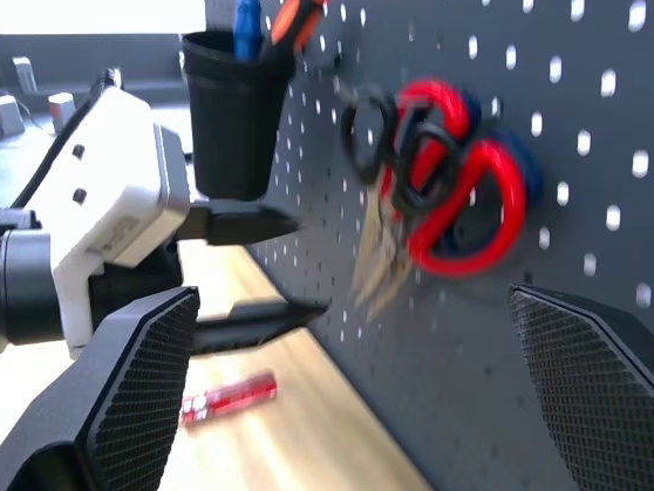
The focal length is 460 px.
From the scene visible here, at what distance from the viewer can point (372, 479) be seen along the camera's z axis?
35.2 centimetres

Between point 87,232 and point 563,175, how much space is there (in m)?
0.188

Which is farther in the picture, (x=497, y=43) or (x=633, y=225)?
(x=497, y=43)

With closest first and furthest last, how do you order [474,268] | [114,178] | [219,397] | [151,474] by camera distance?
1. [151,474]
2. [114,178]
3. [474,268]
4. [219,397]

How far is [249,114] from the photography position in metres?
0.316

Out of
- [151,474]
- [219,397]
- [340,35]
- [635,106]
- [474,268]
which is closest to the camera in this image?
[151,474]

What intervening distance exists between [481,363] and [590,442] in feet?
0.676

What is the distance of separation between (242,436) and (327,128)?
25.9 centimetres

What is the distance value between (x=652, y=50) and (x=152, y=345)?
18.6 centimetres

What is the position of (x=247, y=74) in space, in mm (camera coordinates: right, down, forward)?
(-51, -110, 298)

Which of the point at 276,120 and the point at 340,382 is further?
the point at 340,382

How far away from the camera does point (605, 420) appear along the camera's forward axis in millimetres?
74

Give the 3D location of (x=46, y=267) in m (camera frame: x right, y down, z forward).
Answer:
(-0.112, 0.009, 0.179)

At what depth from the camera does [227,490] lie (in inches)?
13.21

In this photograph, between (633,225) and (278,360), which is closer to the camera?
(633,225)

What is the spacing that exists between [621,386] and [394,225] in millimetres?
195

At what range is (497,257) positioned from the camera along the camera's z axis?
199mm

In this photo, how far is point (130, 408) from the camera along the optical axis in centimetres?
6.7

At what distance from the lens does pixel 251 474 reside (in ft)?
1.146

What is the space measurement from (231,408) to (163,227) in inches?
11.32

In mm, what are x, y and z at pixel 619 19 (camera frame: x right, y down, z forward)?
(104, -81, 170)

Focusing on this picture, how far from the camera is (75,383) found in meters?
0.064

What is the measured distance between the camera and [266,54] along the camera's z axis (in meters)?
0.297
